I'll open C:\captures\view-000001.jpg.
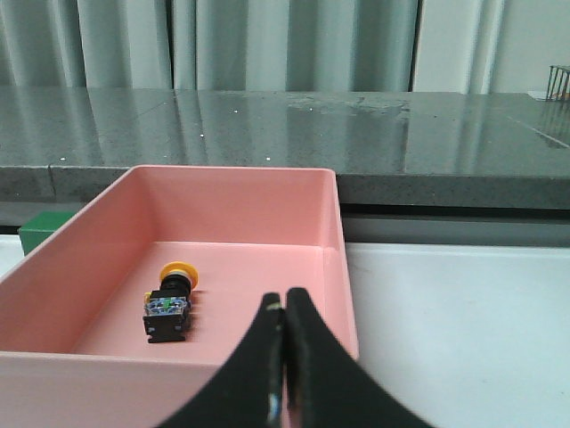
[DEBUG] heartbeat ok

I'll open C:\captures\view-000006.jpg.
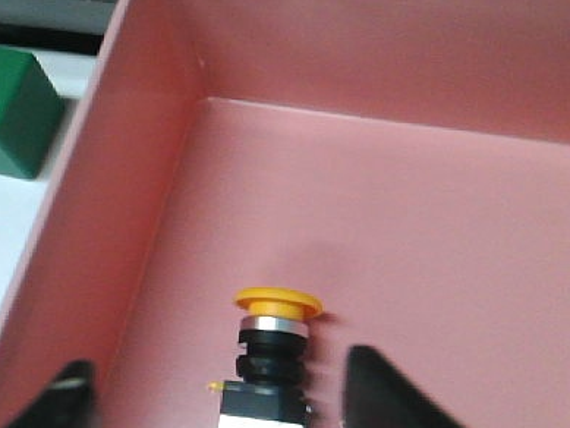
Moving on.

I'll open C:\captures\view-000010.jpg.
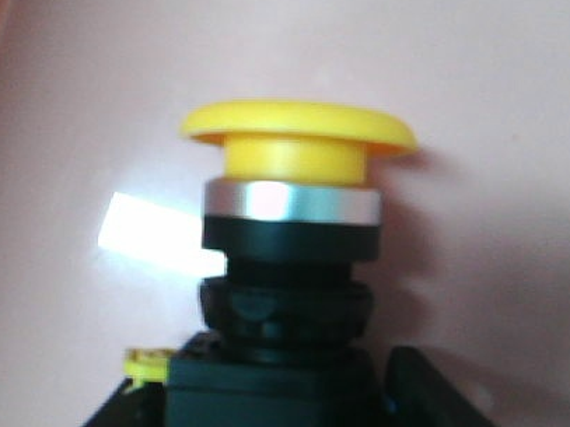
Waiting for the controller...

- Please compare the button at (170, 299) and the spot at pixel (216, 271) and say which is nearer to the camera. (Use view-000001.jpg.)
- the button at (170, 299)
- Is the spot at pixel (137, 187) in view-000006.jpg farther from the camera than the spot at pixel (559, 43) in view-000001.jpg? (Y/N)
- N
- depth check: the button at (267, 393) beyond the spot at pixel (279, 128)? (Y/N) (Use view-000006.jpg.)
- N
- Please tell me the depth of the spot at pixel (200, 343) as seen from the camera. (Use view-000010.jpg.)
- 10.6 centimetres
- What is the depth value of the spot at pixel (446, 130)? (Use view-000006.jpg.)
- 36.6 centimetres
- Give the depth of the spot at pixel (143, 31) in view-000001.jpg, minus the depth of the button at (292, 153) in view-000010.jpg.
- 98.2 centimetres
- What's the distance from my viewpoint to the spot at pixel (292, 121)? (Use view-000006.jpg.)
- 37.3 centimetres
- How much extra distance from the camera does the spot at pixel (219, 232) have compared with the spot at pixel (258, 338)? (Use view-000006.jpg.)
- 5.6 centimetres
